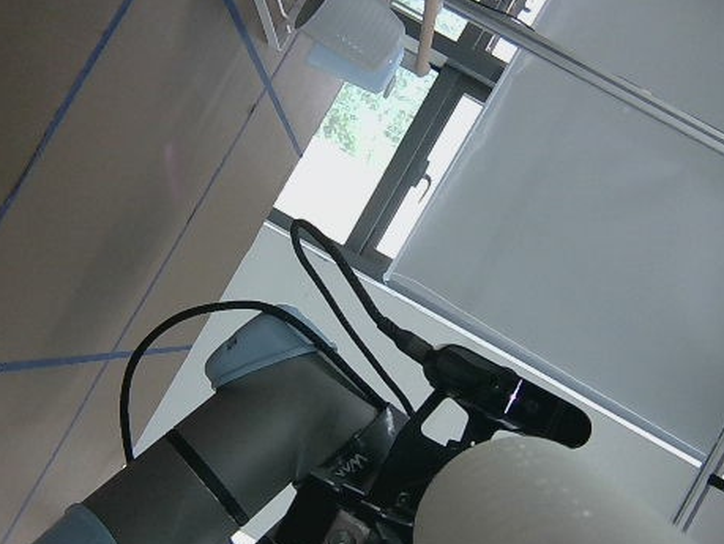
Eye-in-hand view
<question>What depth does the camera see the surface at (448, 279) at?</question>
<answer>102.6 in.</answer>
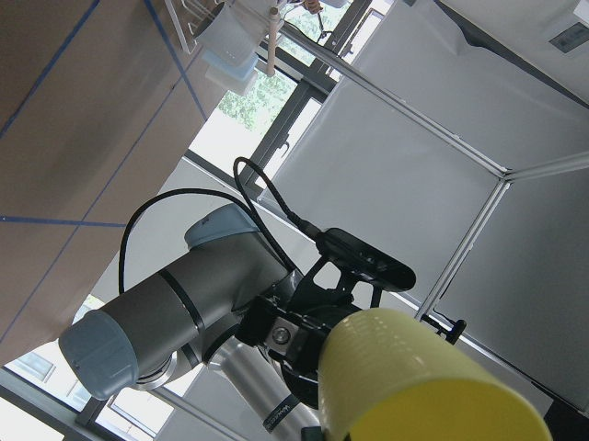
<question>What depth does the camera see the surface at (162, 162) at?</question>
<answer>47.0 in.</answer>
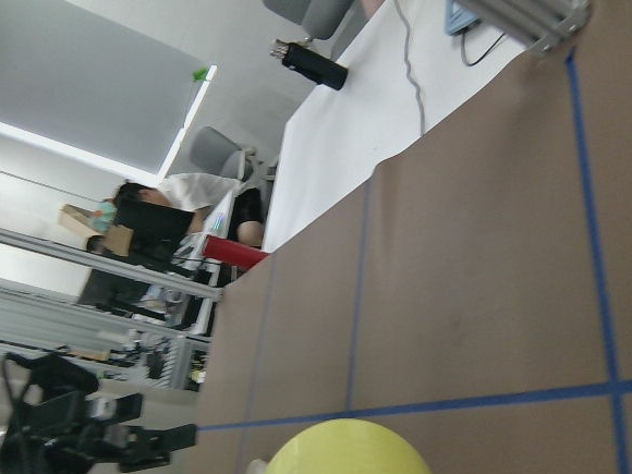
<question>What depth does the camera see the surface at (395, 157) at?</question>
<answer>32.7 in.</answer>
